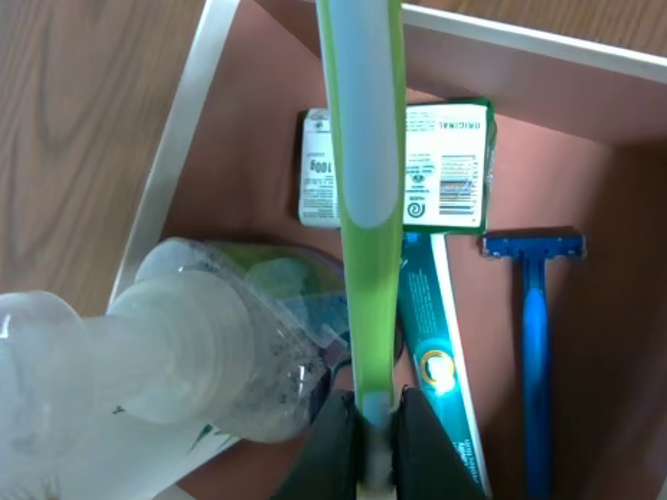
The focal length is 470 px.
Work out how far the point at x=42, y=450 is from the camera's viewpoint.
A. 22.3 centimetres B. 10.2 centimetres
B
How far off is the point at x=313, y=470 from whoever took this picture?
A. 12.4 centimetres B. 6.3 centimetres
B
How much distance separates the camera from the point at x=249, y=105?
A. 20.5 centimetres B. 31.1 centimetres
A
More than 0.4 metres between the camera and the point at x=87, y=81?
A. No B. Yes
A
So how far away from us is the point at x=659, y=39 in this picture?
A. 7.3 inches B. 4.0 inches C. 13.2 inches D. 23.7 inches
A
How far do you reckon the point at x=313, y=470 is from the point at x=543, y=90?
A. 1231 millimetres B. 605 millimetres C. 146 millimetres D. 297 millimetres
C
